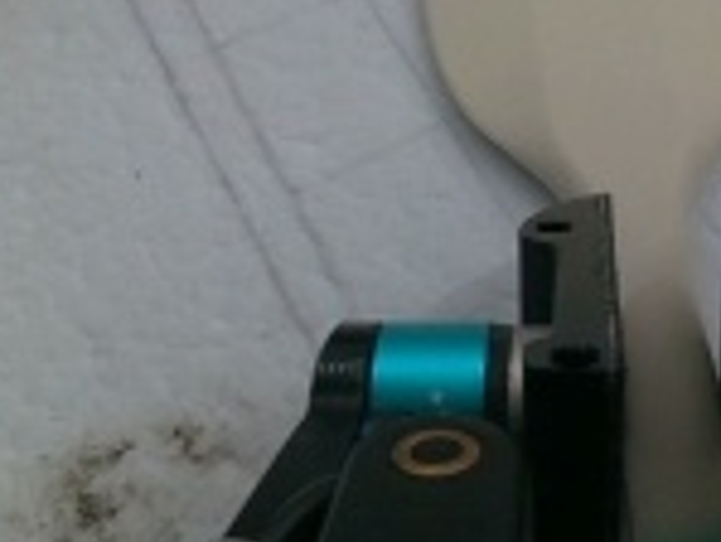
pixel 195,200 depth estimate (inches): 4.9
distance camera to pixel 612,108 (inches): 4.5
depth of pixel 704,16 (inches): 5.1
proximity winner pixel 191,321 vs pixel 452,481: pixel 452,481
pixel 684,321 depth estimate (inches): 3.7
